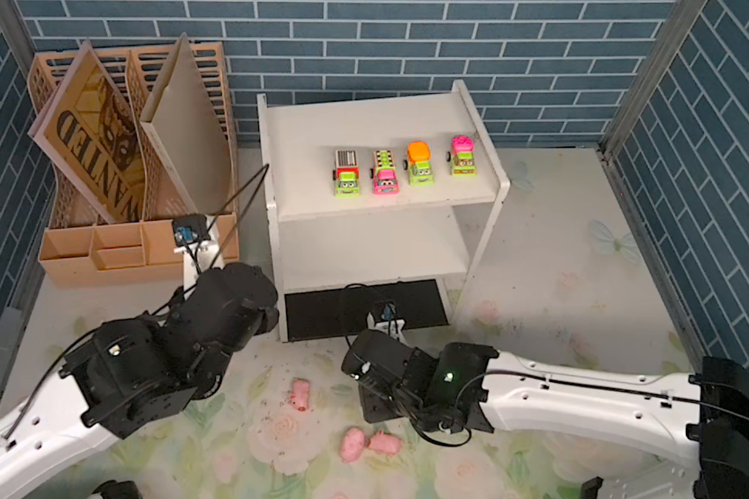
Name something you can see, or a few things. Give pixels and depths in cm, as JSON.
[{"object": "pink green toy car", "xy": [461, 154], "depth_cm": 70.7}, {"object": "green striped toy car", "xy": [386, 182], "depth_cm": 68.4}, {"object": "orange green toy car", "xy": [417, 163], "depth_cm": 69.7}, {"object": "wanted poster book", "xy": [89, 124], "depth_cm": 94.5}, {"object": "beige board book", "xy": [181, 117], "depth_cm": 97.8}]
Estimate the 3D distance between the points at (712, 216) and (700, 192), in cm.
5.1
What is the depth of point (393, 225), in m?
0.889
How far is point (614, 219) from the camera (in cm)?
113.0
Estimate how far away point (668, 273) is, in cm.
108.9
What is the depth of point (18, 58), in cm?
105.8
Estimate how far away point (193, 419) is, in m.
0.863
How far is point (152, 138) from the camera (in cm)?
86.7
